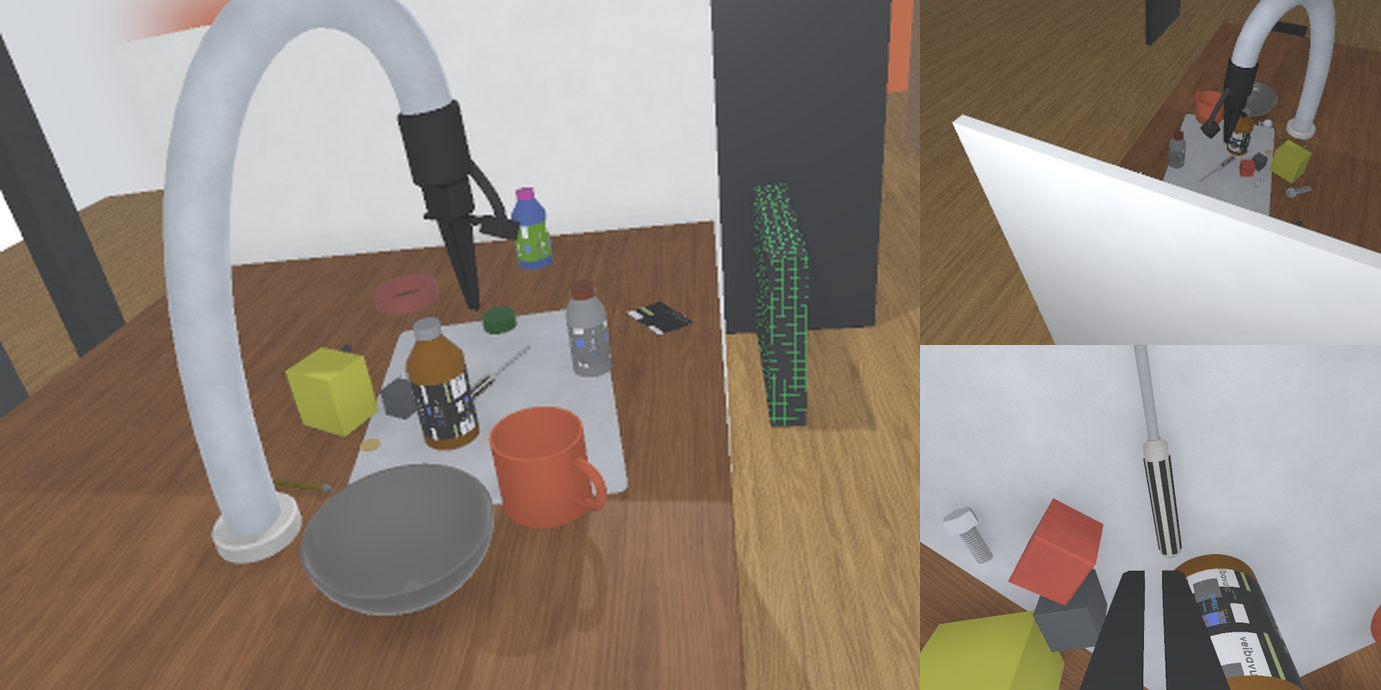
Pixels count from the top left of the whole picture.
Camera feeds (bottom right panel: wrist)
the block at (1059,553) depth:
16.5 centimeters
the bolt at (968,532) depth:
19.4 centimeters
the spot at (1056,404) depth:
16.8 centimeters
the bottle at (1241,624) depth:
16.8 centimeters
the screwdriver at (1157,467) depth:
17.2 centimeters
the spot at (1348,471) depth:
19.0 centimeters
